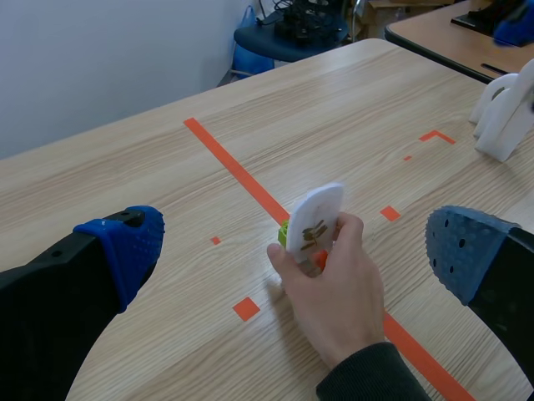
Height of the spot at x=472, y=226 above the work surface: 23.4 cm
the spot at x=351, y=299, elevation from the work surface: 7.5 cm
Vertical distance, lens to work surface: 30.4 cm
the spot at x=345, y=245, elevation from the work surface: 8.1 cm
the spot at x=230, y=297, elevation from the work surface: 0.0 cm
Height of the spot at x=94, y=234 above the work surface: 23.3 cm
